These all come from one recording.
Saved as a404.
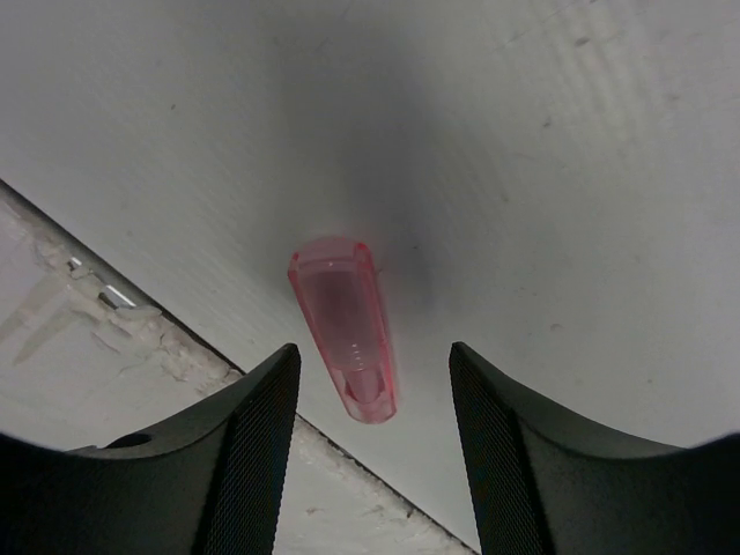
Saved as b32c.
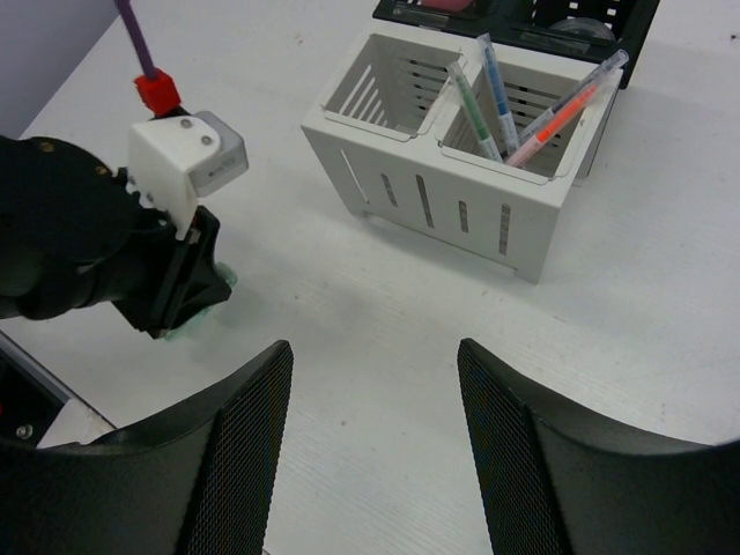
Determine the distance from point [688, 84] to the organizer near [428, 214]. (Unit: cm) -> 27.7 cm or so.
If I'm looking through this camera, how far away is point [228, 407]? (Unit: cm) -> Point [228, 407] sits about 8.8 cm away.
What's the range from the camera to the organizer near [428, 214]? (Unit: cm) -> 35.4 cm or so.
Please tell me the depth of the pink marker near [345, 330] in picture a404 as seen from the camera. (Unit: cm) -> 15.5 cm, roughly.
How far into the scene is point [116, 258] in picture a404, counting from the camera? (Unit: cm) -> It's roughly 15.6 cm from the lens.
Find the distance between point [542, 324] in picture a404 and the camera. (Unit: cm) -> About 16.5 cm from the camera.
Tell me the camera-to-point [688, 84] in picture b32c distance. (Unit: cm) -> Close to 40.6 cm.
